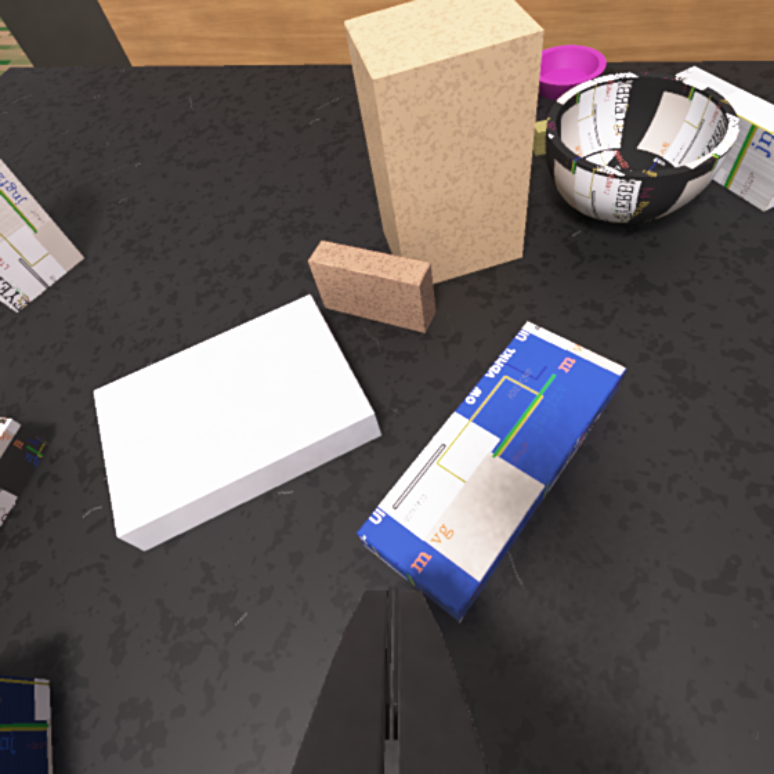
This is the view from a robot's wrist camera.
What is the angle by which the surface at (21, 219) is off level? 90 degrees
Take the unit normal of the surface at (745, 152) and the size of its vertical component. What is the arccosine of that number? 90 degrees
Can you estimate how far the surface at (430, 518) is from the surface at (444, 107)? 164 mm
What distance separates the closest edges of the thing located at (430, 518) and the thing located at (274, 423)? 27 mm
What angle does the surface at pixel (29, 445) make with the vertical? 0 degrees
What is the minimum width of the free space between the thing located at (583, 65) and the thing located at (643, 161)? 62 mm
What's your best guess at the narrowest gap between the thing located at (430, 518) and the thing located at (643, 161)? 76 mm
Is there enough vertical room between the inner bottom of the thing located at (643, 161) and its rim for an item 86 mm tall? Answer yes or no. No
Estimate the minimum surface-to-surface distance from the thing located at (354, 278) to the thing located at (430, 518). 46 mm
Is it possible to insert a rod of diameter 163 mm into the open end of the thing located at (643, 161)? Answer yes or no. No
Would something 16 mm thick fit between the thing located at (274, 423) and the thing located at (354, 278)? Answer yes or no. No
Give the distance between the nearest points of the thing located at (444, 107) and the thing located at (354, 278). 9 mm
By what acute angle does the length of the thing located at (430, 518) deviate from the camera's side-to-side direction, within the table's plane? 51 degrees
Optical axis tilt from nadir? 33 degrees
